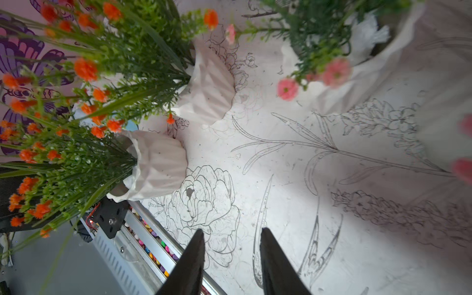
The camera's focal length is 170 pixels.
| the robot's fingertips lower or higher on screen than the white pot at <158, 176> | lower |
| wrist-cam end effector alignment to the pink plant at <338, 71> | 4 centimeters to the right, 8 centimeters up |
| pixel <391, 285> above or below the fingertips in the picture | below |
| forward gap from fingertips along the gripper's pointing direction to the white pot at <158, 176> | 11 centimeters |
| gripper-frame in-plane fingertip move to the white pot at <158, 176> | 10 centimeters to the left, 4 centimeters down |
